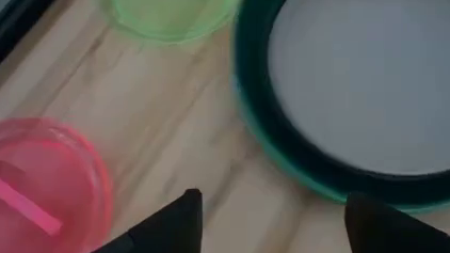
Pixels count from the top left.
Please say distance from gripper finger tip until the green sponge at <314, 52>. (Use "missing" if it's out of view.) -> missing
Should the jaws be shifted right to match up with the red plate at <7, 195>? Reply YES or NO. (Use "missing" if it's out of view.) -> NO
